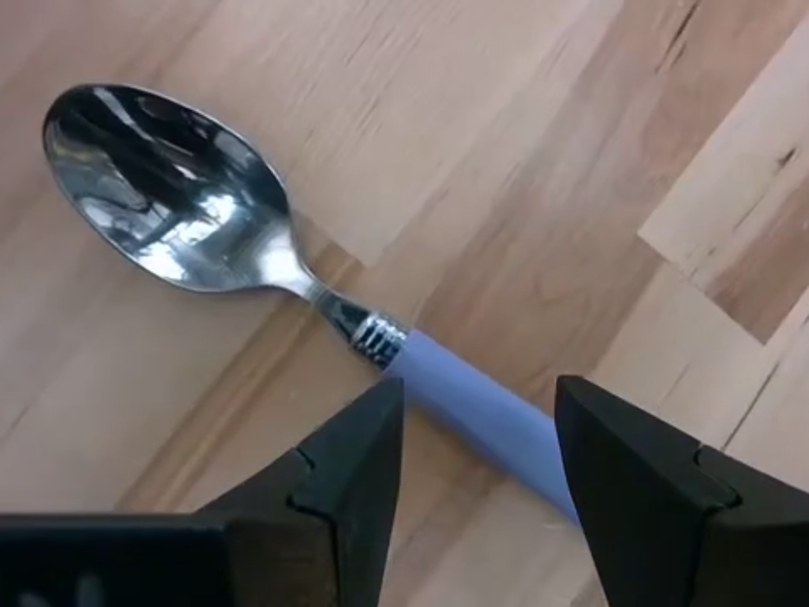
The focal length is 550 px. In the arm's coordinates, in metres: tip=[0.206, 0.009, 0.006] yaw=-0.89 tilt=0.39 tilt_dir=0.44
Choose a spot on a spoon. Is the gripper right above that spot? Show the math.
Spoon: at (169, 184)
Going straight down, the gripper lands at: (476, 395)
Gap right in the picture ≈ -0.065 m
Gap up in the picture ≈ 0.045 m
Picture right, in the arm's axes = (cos(yaw), sin(yaw)) = (cos(-0.89), sin(-0.89)) = (0.629, -0.777)
Picture up, in the arm's axes = (-sin(yaw), cos(yaw)) = (0.777, 0.629)
Move = gap right × picture right + gap up × picture up = -0.065 × (0.629, -0.777) + 0.045 × (0.777, 0.629) = (-0.006, 0.079) m
Target = tip + move = (0.206, 0.009) + (-0.006, 0.079) = (0.200, 0.088) m
Distance to move = √((-0.006)² + 0.079²) = 0.079 m
Lined up (within 0.02 m)? 0.079 ≥ 0.02, so no
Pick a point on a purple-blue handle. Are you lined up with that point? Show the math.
Purple-blue handle: at (503, 424)
Going straight down, the gripper lands at: (476, 395)
Gap right in the picture ≈ 0.006 m
Gap up in the picture ≈ -0.006 m
Picture right, in the arm's axes = (cos(yaw), sin(yaw)) = (cos(-0.89), sin(-0.89)) = (0.629, -0.777)
Picture up, in the arm's axes = (-sin(yaw), cos(yaw)) = (0.777, 0.629)
Move = gap right × picture right + gap up × picture up = 0.006 × (0.629, -0.777) + (-0.006) × (0.777, 0.629) = (-0.001, -0.008) m
Target = tip + move = (0.206, 0.009) + (-0.001, -0.008) = (0.205, 0.001) m
Distance to move = √((-0.001)² + (-0.008)²) = 0.008 m
Lined up (within 0.02 m)? 0.008 < 0.02, so yes
